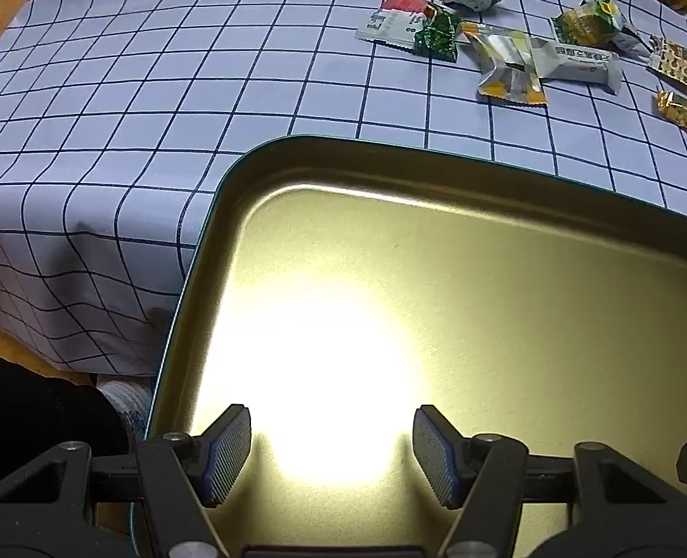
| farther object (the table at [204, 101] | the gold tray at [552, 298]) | The table |
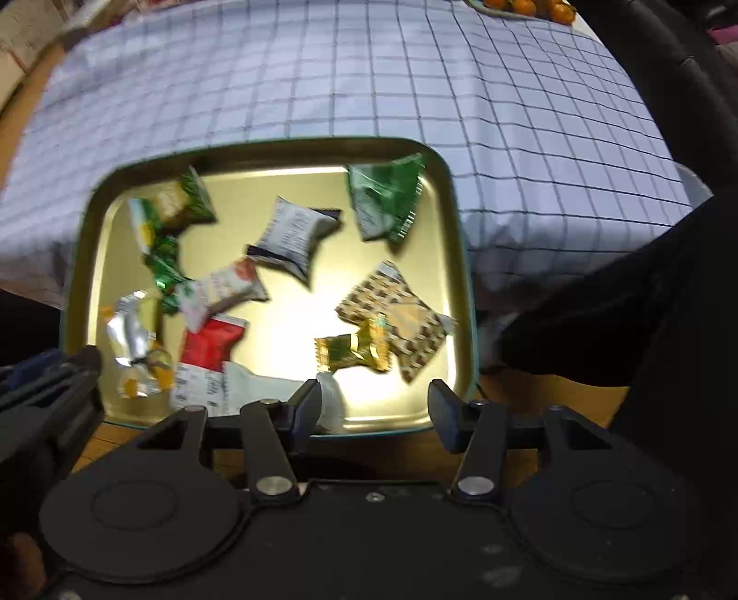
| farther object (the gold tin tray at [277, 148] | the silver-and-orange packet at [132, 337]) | The gold tin tray |
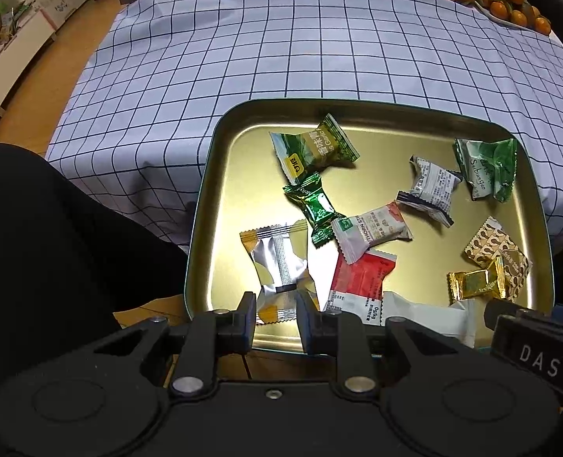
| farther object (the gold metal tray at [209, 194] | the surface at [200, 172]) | The surface at [200, 172] |
